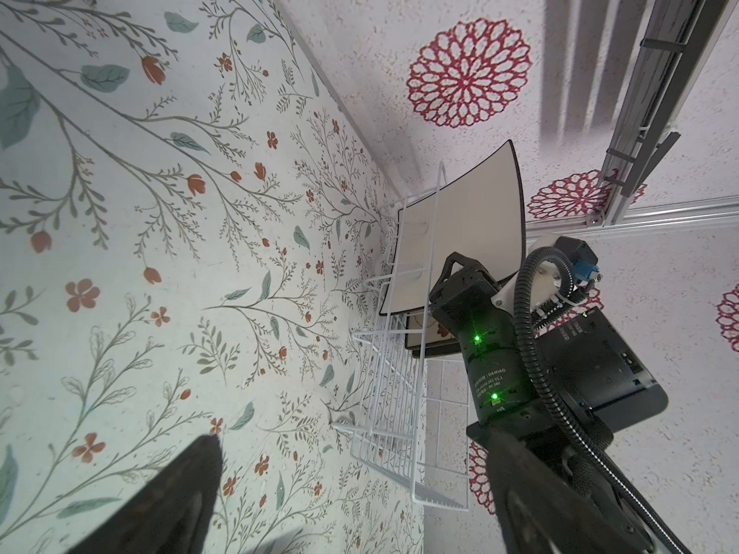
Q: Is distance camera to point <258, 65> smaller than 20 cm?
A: No.
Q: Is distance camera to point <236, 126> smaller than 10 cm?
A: No.
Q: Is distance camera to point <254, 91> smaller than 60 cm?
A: Yes.
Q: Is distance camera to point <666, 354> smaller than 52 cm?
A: No.
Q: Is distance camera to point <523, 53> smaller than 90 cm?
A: Yes.
